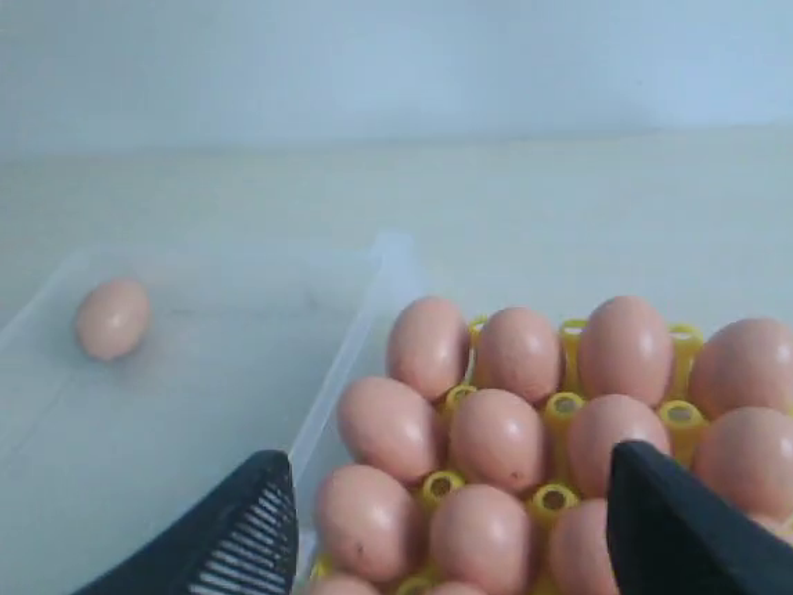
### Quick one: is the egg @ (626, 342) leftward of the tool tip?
No.

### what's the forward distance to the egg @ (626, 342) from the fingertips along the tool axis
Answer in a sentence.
The gripper's remaining advance to be level with the egg @ (626, 342) is 17.0 cm.

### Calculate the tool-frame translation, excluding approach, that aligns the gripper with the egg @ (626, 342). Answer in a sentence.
The in-plane displacement from the gripper axis to the egg @ (626, 342) amounts to 8.1 cm right and 4.5 cm down.

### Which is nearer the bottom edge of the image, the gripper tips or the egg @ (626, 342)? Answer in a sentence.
The gripper tips are closer to the bottom edge than the egg @ (626, 342).

